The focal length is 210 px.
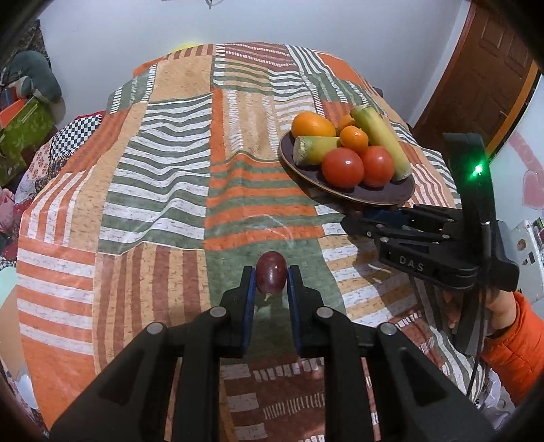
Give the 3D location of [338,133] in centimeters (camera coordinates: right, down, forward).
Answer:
(10.0, -13.2, 28.9)

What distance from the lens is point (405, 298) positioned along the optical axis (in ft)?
0.54

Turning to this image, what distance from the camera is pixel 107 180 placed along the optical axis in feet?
0.55

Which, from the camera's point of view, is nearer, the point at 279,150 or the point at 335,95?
the point at 279,150

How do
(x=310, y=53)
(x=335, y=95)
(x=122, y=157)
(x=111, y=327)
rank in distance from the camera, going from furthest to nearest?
(x=310, y=53) → (x=335, y=95) → (x=122, y=157) → (x=111, y=327)

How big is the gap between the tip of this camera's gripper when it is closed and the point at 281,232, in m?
0.07

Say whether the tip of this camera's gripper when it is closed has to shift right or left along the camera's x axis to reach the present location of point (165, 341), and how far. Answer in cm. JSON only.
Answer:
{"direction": "left", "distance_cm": 3.9}

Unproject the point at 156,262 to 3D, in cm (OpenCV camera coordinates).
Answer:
(-9.4, 3.5, 14.8)

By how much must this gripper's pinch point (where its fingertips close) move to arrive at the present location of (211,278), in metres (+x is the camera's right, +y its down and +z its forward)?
(-0.049, 0.013, 0.029)

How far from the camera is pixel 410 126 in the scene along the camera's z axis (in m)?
1.74

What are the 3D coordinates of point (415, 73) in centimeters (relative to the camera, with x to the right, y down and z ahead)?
(128.5, -131.2, 119.8)

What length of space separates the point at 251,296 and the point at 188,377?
0.05 meters

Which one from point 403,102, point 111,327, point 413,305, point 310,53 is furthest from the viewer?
point 403,102

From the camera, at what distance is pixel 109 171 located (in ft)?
0.57

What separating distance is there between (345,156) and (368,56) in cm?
153.9

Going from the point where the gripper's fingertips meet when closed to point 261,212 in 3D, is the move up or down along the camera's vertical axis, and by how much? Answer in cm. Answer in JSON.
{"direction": "up", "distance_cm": 4.1}

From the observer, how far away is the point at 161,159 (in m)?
0.24

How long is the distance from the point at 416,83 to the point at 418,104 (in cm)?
29.7

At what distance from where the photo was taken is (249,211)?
0.20 metres

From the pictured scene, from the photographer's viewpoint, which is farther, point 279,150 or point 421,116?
point 421,116

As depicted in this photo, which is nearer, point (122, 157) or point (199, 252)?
point (199, 252)

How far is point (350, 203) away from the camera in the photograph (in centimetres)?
22.7

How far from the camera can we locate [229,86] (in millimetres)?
322

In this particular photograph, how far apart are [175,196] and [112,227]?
7.4 cm

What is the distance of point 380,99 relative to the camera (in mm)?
471

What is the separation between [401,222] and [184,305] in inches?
8.35

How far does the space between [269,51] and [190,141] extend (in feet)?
1.22
